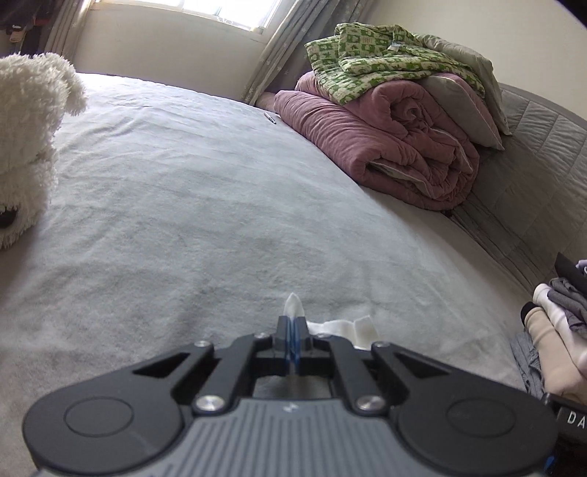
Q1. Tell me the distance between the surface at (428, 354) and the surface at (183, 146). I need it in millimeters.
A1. 376mm

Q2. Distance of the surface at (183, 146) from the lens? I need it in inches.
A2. 13.2in

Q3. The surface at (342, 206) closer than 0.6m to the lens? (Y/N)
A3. Y

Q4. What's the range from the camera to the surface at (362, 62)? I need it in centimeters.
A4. 55.7cm

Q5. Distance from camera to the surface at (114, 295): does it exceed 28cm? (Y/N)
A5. N

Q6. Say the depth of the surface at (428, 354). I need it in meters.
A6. 0.197m

